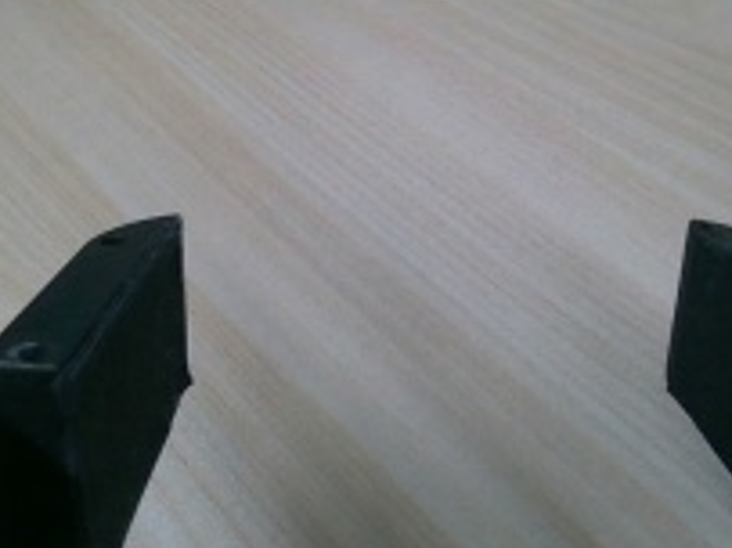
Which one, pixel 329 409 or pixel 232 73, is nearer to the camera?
pixel 329 409

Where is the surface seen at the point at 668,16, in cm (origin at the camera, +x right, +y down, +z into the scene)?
(7.1, -6.1, 18.0)

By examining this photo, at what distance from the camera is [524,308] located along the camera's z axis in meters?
0.145

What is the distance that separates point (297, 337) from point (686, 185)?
83mm

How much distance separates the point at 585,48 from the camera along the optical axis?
17.7 centimetres

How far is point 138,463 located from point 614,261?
9.8 centimetres

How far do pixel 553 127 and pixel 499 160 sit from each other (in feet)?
0.048

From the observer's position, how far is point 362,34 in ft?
0.603

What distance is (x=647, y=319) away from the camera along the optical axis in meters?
0.142

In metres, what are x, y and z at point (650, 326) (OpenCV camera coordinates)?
(0.051, 0.009, 0.141)

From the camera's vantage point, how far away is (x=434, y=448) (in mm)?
133

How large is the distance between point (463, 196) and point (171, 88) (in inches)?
2.89

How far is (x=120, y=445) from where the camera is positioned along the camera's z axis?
3.06 inches

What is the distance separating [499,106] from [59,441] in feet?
0.419

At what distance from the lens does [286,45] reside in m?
0.184

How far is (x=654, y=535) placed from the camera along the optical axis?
124 millimetres

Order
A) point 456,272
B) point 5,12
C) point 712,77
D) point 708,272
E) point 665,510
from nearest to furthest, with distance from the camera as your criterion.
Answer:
1. point 708,272
2. point 665,510
3. point 456,272
4. point 712,77
5. point 5,12

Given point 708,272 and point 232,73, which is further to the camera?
point 232,73

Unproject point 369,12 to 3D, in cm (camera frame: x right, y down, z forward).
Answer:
(0.1, -6.4, 18.8)

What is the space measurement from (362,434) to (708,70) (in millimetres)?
111

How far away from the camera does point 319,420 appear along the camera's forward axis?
13.7 centimetres

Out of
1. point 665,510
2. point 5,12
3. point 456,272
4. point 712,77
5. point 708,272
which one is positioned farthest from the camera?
point 5,12
